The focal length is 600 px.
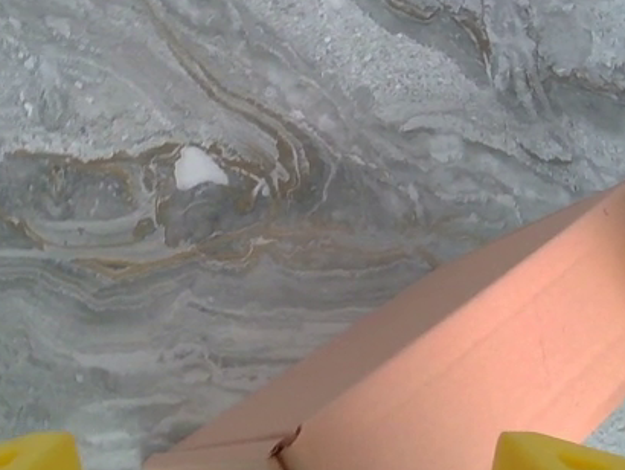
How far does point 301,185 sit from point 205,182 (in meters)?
0.043

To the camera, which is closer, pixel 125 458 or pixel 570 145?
pixel 125 458

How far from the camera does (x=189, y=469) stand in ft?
0.482

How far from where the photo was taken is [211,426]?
191 millimetres

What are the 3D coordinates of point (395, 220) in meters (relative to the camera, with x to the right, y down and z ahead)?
(0.037, -0.006, 0.274)

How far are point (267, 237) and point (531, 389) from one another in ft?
0.413

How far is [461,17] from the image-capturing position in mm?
345

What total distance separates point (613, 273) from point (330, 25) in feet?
0.605

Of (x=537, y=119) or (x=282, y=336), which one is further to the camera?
(x=537, y=119)

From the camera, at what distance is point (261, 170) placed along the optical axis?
248 millimetres

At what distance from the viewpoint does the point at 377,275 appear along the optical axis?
258mm

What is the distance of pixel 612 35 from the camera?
41.9 cm

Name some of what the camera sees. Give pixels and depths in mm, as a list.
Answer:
- white fleck (197,167): 233 mm

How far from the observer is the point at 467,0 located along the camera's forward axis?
0.353 meters

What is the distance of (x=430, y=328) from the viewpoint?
132mm

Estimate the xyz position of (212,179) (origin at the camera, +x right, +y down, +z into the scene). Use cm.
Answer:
(-4.0, -2.2, 23.5)

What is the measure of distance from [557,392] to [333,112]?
170 mm

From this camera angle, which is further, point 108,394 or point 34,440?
point 108,394
